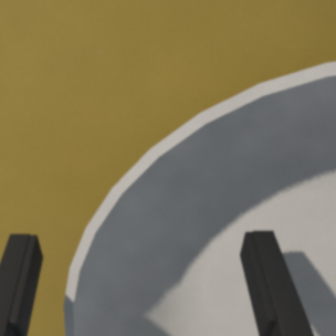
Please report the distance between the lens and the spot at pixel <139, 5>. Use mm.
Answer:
124 mm.
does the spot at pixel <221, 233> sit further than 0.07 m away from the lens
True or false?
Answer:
True.
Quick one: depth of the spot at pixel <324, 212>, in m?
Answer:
0.144 m.
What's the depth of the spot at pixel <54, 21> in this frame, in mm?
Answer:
125 mm.
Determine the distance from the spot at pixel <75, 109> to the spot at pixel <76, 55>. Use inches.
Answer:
0.7 in.
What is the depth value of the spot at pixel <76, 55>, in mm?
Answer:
128 mm.
